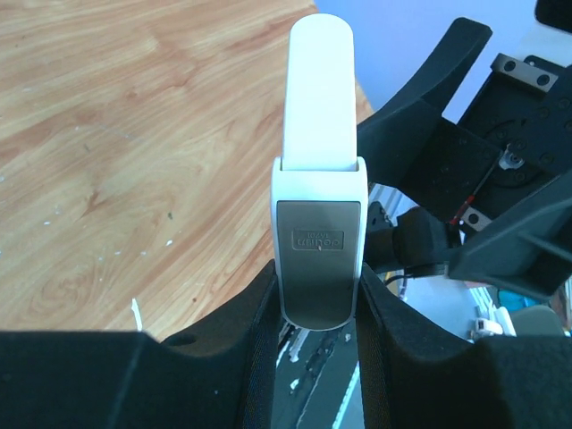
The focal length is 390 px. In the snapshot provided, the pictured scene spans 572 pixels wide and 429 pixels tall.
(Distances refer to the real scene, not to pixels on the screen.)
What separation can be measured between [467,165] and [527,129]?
3.4 cm

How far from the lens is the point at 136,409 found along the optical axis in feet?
0.124

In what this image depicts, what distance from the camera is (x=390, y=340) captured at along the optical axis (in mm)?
71

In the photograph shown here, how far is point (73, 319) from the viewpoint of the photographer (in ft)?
0.968

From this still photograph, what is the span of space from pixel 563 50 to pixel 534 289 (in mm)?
128

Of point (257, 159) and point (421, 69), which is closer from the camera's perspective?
point (421, 69)

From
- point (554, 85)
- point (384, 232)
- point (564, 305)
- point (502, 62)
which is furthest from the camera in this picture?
point (564, 305)

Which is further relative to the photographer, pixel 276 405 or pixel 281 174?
pixel 276 405

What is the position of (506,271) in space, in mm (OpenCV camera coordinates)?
(93, 24, 154)

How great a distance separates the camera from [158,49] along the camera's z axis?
0.402m

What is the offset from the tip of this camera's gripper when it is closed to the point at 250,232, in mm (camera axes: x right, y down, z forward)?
(-51, 0, 283)

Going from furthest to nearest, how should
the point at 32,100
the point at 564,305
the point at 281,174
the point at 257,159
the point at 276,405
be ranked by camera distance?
the point at 564,305
the point at 257,159
the point at 276,405
the point at 32,100
the point at 281,174

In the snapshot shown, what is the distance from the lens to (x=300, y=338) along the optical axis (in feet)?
1.467

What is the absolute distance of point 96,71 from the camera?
13.84 inches

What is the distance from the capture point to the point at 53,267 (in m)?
0.294

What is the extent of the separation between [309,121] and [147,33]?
1.156 ft

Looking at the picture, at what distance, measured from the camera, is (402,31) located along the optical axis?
0.646 metres

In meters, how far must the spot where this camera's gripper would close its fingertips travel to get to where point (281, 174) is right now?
0.053

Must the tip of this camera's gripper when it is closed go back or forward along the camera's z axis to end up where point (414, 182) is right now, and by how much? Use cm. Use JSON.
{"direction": "forward", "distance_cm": 7.6}

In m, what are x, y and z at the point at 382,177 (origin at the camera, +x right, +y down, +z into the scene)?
(0.055, -0.021, 0.214)

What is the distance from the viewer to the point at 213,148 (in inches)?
16.62

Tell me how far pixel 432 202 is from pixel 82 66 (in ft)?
1.019

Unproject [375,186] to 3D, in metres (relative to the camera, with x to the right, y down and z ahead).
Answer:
(0.153, -0.048, 0.644)

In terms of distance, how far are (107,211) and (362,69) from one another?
1.812ft

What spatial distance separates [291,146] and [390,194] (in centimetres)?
59.3

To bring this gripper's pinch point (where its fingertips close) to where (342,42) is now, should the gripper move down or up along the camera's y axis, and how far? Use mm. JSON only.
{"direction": "up", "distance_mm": 76}

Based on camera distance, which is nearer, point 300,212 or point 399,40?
point 300,212
